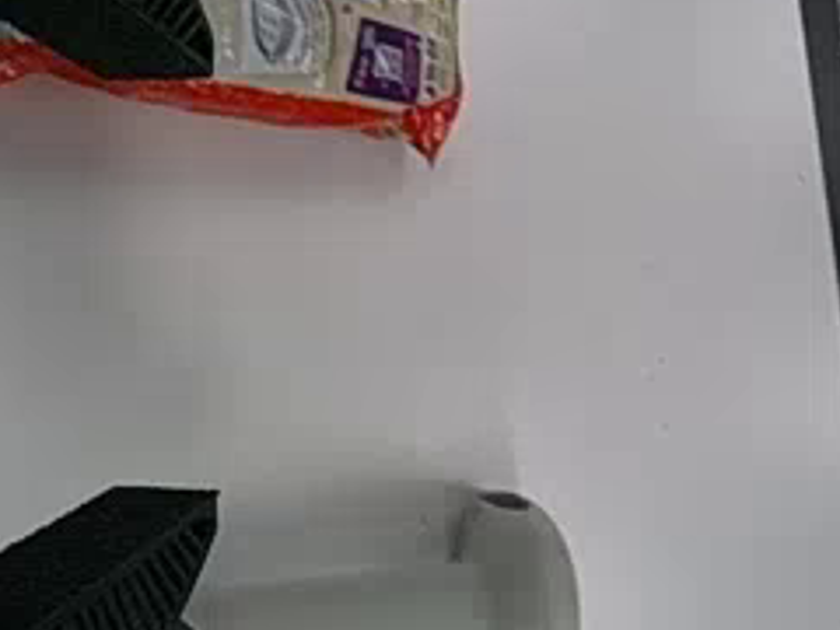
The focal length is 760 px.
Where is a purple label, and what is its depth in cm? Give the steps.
Location: (386, 75)
Opposite edges: (381, 95), (396, 30)
Span in the image = √((396 − 381)² + (95 − 30)²) = 67 px
True span ≈ 2.4 cm
Distance from the camera = focal length × true span ÷ span in the image = 760 × 2.4 ÷ 67 = 27.2 cm
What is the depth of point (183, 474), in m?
0.258
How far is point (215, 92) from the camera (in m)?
0.242
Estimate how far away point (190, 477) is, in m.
0.259
